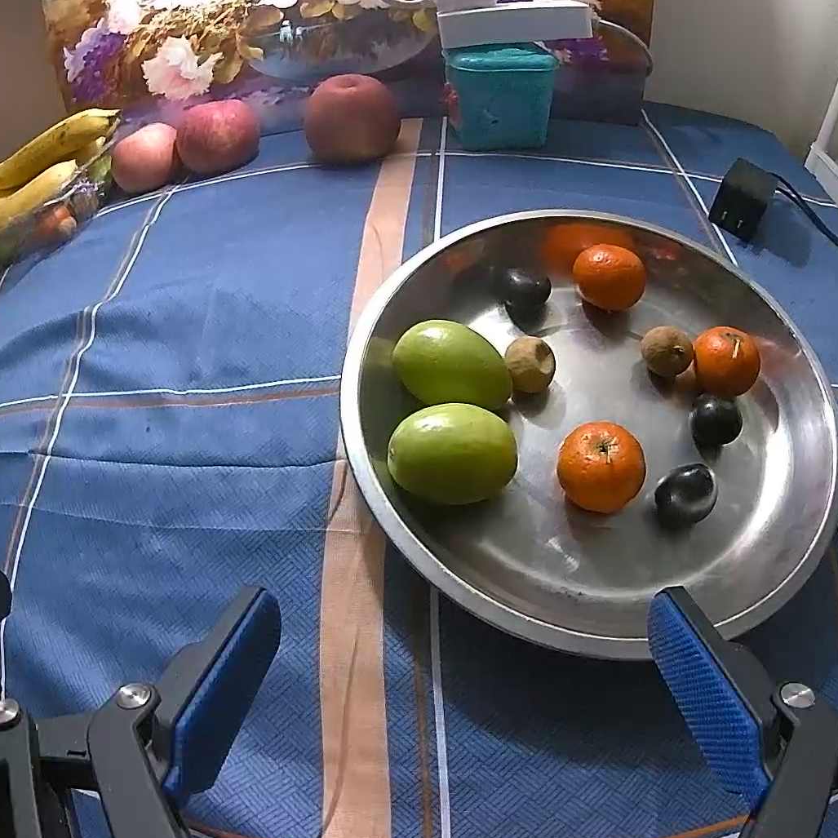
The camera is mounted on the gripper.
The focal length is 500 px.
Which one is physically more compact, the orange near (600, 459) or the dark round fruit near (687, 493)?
The dark round fruit.
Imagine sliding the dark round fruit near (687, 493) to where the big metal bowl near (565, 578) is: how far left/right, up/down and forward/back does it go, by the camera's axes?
Left: 5.1 centimetres, down: 3.4 centimetres, forward: 0.4 centimetres.
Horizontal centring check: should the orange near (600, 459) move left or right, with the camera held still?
Left.
